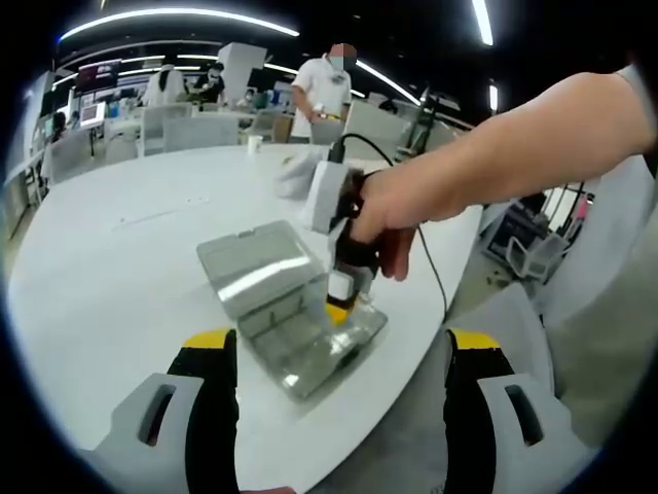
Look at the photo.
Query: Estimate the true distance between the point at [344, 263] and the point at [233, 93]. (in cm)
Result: 461 centimeters
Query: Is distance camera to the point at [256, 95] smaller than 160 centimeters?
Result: Nope
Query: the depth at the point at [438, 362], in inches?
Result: 11 inches
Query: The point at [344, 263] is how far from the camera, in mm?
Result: 196 millimeters
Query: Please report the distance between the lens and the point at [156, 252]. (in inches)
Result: 12 inches
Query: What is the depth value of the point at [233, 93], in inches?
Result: 126 inches
